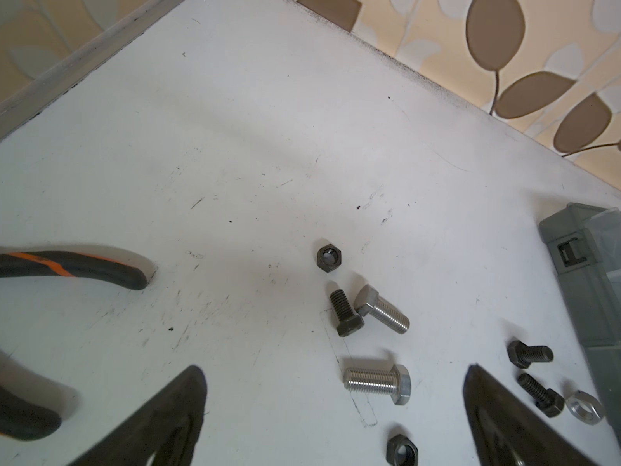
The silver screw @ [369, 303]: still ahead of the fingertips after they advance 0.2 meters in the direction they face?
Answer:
No.
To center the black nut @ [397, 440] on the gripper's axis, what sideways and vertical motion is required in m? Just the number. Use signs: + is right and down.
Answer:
[0.05, 0.13]
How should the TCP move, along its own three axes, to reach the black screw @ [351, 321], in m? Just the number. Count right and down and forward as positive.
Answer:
[0.01, 0.06, 0.09]
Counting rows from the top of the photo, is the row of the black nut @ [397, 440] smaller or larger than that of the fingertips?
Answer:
Larger.
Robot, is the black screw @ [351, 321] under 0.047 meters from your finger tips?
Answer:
No.
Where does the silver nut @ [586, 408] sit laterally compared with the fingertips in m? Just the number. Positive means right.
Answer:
0.24
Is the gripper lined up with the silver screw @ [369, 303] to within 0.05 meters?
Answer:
No.
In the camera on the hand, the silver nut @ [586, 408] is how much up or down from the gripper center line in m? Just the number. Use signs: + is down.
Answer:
0.16
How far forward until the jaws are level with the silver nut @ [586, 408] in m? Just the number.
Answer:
0.09
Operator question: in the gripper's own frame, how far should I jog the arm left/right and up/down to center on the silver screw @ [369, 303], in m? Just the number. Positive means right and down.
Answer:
[0.03, 0.06]
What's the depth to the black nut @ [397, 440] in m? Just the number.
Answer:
0.20
